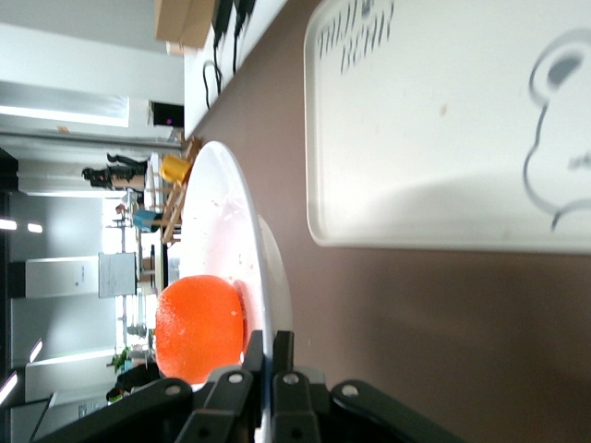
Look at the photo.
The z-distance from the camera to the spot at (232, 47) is 74.6 cm.
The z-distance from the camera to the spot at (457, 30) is 23.6 cm.
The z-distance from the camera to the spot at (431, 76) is 26.0 cm.
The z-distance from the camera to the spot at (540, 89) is 19.4 cm.
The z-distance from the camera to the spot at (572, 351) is 18.3 cm.
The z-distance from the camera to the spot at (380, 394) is 10.9 cm.
